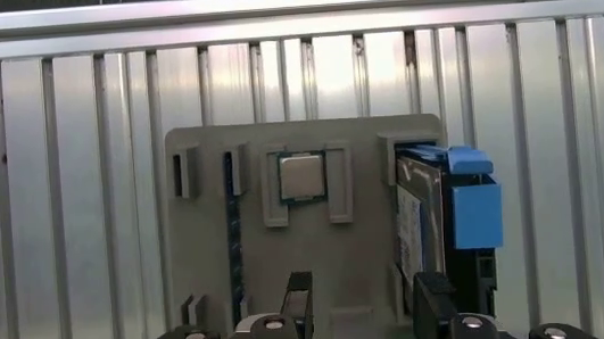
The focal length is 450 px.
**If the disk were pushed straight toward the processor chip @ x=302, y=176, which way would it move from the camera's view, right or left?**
left

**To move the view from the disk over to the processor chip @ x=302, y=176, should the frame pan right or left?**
left

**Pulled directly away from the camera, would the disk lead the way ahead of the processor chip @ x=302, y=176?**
no

